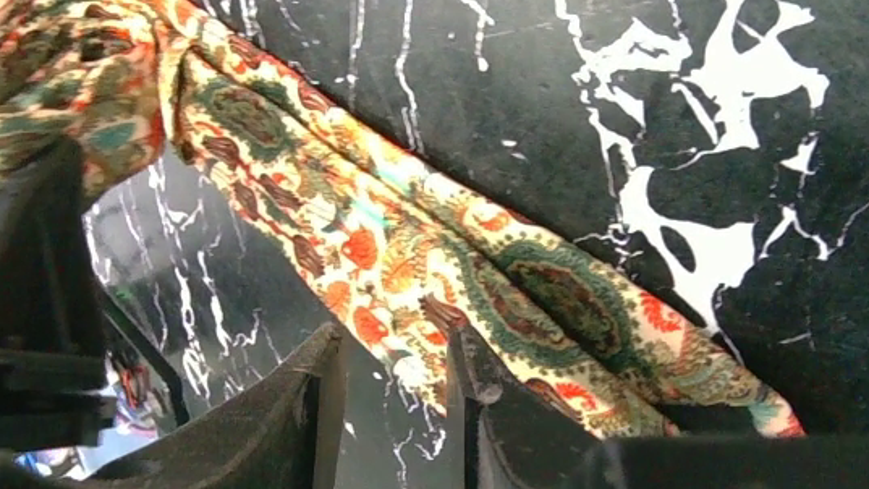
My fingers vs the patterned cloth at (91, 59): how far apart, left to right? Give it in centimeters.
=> 10.6 centimeters to the left
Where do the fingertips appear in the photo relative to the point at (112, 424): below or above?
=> above
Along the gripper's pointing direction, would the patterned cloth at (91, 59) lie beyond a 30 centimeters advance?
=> no
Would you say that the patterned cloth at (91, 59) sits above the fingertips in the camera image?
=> yes
